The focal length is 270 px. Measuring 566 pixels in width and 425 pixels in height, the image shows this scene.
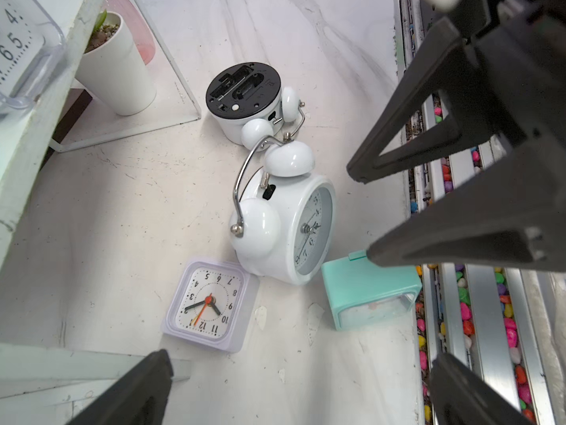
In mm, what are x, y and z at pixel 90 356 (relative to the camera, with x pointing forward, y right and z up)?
(140, -95, -67)

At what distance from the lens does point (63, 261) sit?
30.7 cm

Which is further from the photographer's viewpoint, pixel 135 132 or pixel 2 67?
pixel 135 132

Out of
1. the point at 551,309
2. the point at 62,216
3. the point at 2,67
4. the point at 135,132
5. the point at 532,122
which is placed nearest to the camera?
the point at 532,122

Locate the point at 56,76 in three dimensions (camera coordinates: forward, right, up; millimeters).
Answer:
(159, -123, 70)

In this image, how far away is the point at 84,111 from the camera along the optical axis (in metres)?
0.43

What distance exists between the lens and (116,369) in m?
0.15

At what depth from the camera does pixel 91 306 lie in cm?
27.5

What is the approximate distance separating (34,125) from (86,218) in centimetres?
22.1

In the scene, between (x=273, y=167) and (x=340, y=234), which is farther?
(x=340, y=234)

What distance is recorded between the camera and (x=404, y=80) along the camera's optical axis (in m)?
0.13

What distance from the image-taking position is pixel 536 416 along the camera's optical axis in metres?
0.17

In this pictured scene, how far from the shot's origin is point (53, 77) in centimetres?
15.8

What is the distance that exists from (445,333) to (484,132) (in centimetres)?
14.6

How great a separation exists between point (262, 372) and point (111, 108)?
1.274 ft

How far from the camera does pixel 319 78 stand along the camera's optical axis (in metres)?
0.36

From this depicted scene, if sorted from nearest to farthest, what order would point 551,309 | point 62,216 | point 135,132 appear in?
point 551,309 < point 62,216 < point 135,132

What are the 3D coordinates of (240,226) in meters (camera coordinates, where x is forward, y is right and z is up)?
(0.161, -0.024, -0.008)

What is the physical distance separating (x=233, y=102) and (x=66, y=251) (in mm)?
238

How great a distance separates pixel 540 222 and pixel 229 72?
0.33 meters

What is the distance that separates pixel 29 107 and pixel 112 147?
0.26 metres

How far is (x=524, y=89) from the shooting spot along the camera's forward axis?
8.3 centimetres

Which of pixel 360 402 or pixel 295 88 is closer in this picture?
pixel 360 402
